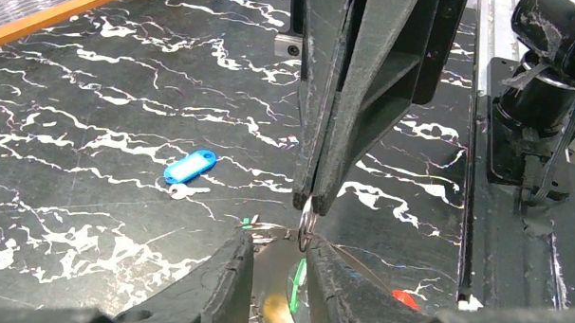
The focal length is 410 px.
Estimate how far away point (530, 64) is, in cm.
36.8
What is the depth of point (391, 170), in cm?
36.6
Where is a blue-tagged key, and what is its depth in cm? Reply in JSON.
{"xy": [187, 168], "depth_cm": 34.8}
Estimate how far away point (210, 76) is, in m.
0.44
